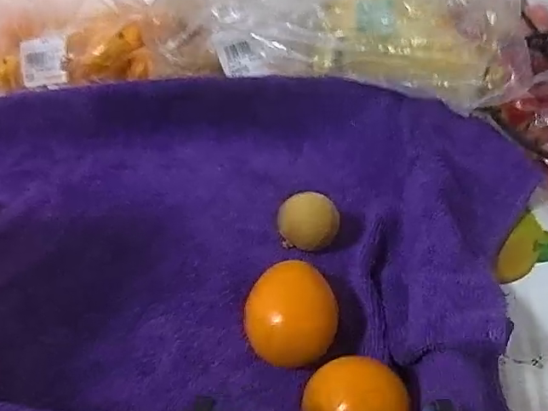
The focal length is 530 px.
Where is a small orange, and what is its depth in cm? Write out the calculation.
Position in the image: (356, 403)
Edge pixels: (301, 402), (410, 402)
Size in pixels = 410 - 301 = 109 px
Actual size ≈ 3.3 cm
Depth = focal length × actual size / size in pixels = 530 × 3.3 / 109 = 16.0 cm
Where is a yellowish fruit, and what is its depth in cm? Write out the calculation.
Position in the image: (307, 221)
Edge pixels: (276, 222), (339, 222)
Size in pixels = 339 - 276 = 63 px
Actual size ≈ 2.6 cm
Depth = focal length × actual size / size in pixels = 530 × 2.6 / 63 = 21.9 cm
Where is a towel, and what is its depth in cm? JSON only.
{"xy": [108, 175], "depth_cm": 26.5}
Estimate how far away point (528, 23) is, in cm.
30.9
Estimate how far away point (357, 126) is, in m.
0.262
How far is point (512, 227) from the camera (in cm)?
23.3
